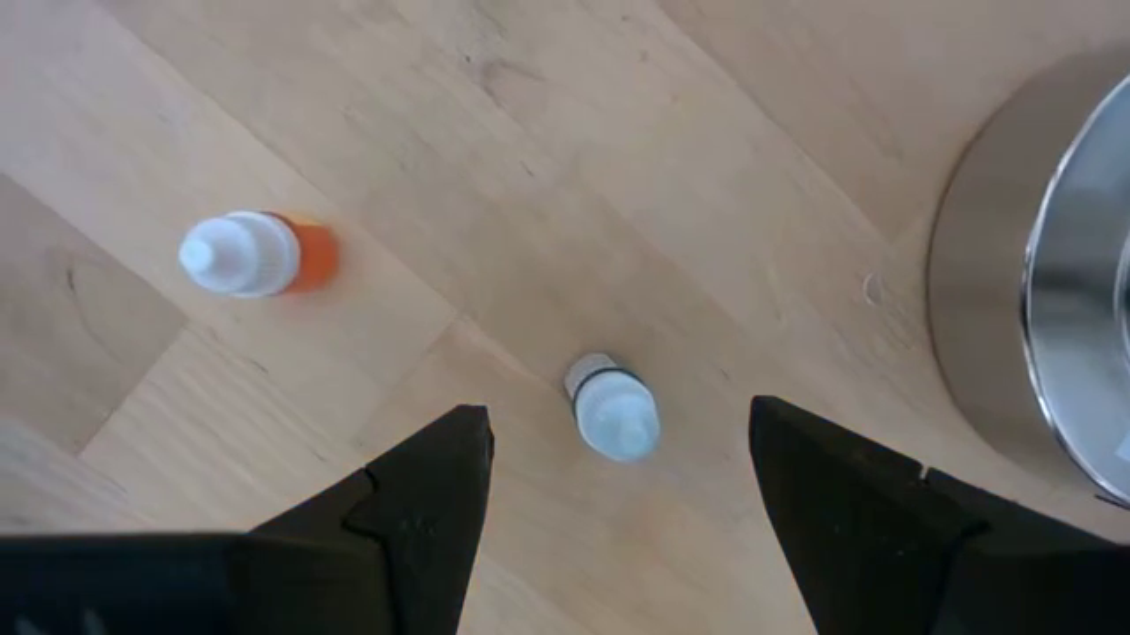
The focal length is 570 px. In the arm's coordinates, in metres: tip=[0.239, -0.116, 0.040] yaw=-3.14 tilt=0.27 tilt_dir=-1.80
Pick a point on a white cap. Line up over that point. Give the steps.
White cap: at (241, 253)
Where the gripper would land: (618, 411)
Error right in the picture ≈ -0.072 m
Error up in the picture ≈ 0.031 m
Picture right, in the arm's axes = (cos(yaw), sin(yaw)) = (cos(-3.14), sin(-3.14)) = (-1.000, -0.002)
Picture up, in the arm's axes = (-sin(yaw), cos(yaw)) = (0.002, -1.000)
Move = error right · picture right + error up · picture up = -0.072 · (-1.000, -0.002) + 0.031 · (0.002, -1.000) = (0.072, -0.031) m
Target = tip + move = (0.239, -0.116) + (0.072, -0.031) = (0.311, -0.147) m
Distance to move = √(0.072² + (-0.031)²) = 0.078 m
Lined up before the move (within 0.02 m)? 0.078 ≥ 0.02, so no
